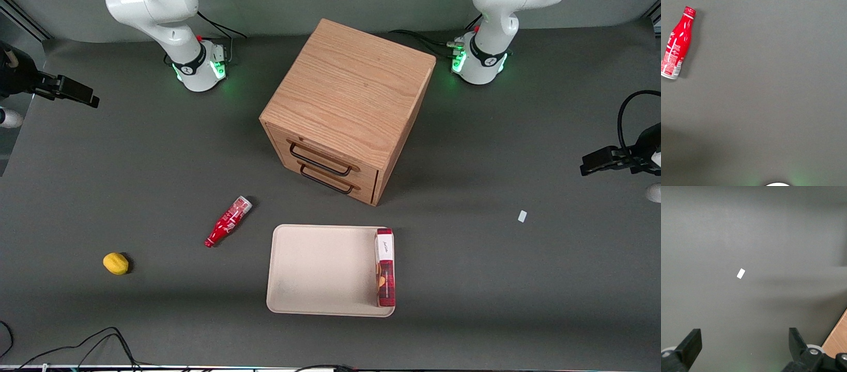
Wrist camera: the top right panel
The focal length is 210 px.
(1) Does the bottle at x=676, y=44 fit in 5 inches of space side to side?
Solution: Yes
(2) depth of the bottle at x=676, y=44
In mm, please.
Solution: I'd say 531 millimeters.
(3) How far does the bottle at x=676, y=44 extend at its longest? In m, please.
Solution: That's around 0.186 meters.
